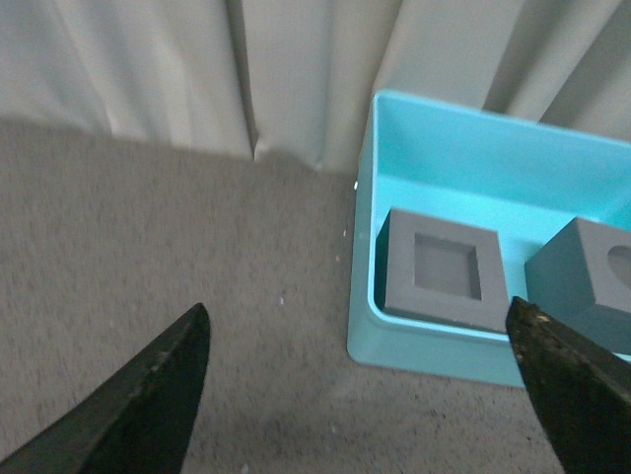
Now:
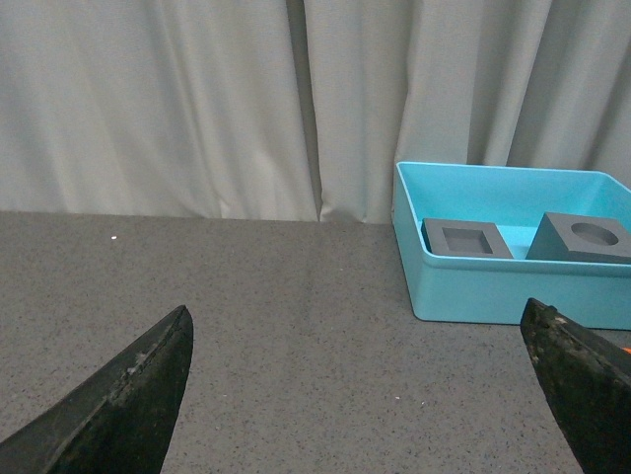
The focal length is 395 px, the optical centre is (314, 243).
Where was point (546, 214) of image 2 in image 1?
[577, 222]
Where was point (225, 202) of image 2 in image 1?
[113, 113]
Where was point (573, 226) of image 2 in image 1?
[611, 252]
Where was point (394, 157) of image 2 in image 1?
[372, 83]
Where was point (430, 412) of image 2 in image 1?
out of view
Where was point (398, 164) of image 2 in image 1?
[377, 96]
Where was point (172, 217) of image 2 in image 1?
[33, 123]
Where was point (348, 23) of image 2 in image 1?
out of view
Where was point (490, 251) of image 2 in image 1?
[477, 291]
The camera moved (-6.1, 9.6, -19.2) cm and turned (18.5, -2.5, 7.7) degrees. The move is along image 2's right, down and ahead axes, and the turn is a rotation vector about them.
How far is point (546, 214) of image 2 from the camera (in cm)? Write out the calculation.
Same point in image 1: (577, 222)
Lens distortion: small
Corrected for the turn = (577, 222) rotated by (-18.5, 2.5, -7.7) degrees = (612, 314)
Shift in y = 314 − 214 = 100 px
Pixels from centre = 314 − 243 = 71 px
Depth = (focal length × move down − pixels from centre × move ahead) ÷ shift = (395 × 9.6 − 71 × (-19.2)) ÷ 100 = (3792 − (-1363.2)) ÷ 100 = 5155.2 ÷ 100 = 51.6 cm
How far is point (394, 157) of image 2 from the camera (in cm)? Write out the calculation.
Same point in image 1: (372, 83)
Lens distortion: small
Corrected for the turn = (372, 83) rotated by (-18.5, 2.5, -7.7) degrees = (373, 211)
Shift in y = 211 − 157 = 54 px
Pixels from centre = 211 − 243 = -32 px
Depth = (focal length × move down − pixels from centre × move ahead) ÷ shift = (395 × 9.6 − (-32) × (-19.2)) ÷ 54 = (3792 − 614.4) ÷ 54 = 3177.6 ÷ 54 = 58.8 cm
